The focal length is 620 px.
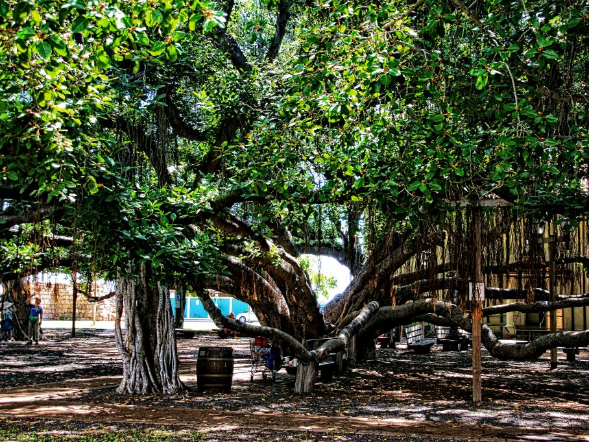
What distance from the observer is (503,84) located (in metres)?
6.01

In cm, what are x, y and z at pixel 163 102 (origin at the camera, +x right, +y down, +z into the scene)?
(-207, -188, 978)

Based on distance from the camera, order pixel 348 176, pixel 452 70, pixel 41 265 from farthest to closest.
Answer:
1. pixel 41 265
2. pixel 348 176
3. pixel 452 70

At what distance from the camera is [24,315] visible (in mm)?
24748

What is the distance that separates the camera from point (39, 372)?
14.7m

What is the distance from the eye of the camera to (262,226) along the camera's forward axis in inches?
462

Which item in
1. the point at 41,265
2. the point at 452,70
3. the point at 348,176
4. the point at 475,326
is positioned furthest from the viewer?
the point at 41,265

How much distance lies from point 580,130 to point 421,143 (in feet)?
5.98

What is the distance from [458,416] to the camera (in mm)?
9157

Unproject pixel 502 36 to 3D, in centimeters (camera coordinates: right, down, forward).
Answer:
(197, -175, 582)

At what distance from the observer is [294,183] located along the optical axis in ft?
27.5

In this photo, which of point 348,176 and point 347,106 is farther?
point 348,176

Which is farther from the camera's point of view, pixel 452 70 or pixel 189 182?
pixel 189 182

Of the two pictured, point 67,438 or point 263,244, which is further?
point 263,244

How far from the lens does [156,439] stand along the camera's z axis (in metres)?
7.36

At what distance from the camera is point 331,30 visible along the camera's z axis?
6.51 meters

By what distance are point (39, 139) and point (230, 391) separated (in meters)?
7.23

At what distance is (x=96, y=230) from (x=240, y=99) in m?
3.45

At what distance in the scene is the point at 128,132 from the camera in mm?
9886

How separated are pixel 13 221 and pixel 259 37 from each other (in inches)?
214

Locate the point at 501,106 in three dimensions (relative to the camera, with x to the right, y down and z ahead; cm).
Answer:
(213, -118, 631)

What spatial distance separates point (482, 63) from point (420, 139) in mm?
1576

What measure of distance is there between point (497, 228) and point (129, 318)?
6474 millimetres
